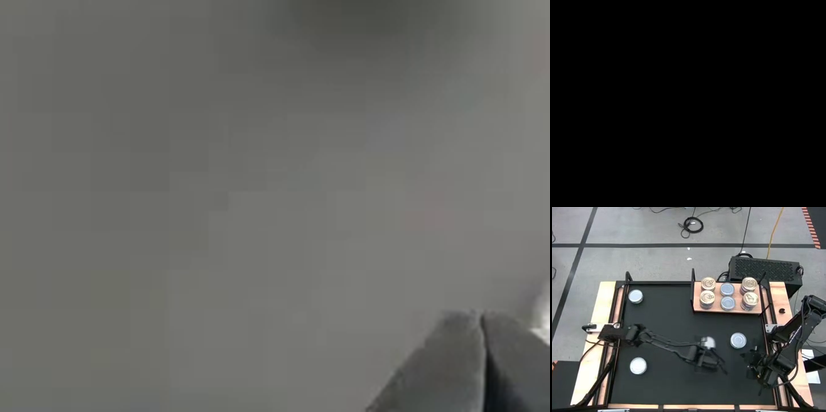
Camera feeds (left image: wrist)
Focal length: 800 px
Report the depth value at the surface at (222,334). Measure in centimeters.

22.1 centimeters.

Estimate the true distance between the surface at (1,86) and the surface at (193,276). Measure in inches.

3.0 inches.

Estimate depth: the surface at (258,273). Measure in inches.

9.0 inches.

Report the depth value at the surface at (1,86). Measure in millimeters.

238 millimeters.

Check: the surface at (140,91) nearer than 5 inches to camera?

No.

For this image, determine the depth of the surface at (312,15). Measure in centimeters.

25.6 centimeters.

